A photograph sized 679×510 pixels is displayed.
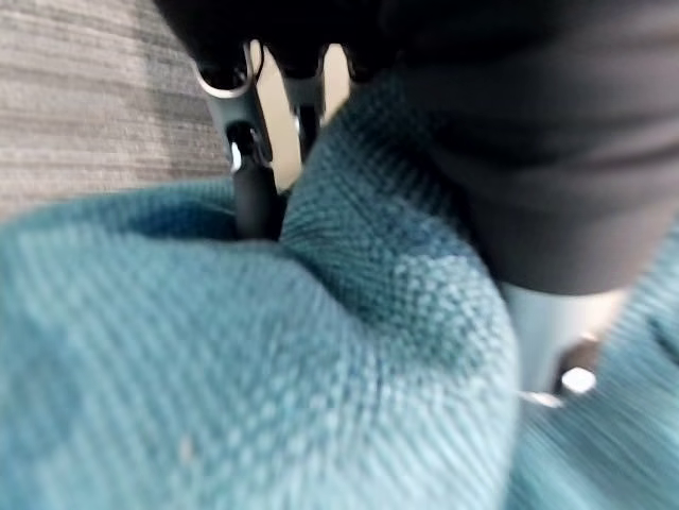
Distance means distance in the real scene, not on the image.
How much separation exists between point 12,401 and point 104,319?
0.57 inches

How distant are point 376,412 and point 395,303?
0.069 feet

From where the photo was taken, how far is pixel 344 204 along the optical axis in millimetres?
76

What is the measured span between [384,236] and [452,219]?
0.014 metres

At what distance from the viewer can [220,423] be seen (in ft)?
0.156

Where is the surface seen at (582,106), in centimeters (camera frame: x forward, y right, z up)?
(4.3, 3.1, 2.2)

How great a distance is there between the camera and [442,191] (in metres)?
0.070

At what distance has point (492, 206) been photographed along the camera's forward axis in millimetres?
61

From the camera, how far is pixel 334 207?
0.077 m

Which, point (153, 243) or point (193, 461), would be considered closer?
point (193, 461)

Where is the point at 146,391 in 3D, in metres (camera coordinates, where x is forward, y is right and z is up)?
(0.048, -0.028, -0.017)

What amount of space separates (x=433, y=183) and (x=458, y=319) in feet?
0.097

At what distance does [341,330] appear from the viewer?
0.062m

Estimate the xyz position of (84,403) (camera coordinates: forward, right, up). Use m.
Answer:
(0.045, -0.036, -0.018)

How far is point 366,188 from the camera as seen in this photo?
73 mm

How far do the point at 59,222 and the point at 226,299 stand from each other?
0.040 m

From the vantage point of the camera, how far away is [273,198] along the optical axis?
110mm

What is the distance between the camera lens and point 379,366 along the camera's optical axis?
0.193ft

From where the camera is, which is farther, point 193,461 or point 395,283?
point 395,283

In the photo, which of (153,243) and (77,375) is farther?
(153,243)
